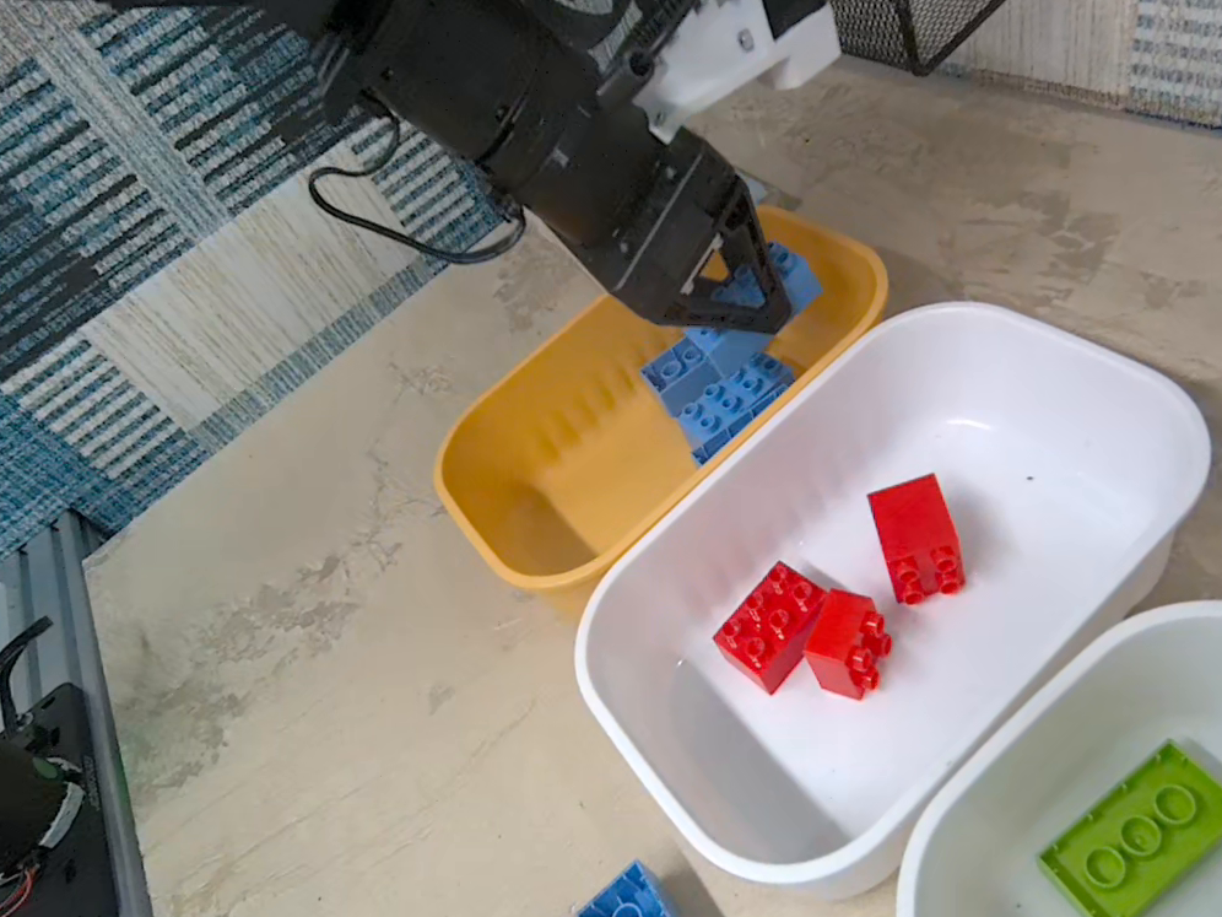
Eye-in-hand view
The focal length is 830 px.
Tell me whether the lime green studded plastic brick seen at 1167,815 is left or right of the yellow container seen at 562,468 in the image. Right.
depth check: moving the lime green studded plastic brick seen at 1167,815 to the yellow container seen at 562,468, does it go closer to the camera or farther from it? Farther.
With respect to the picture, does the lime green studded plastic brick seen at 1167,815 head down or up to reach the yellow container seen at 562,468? Up.
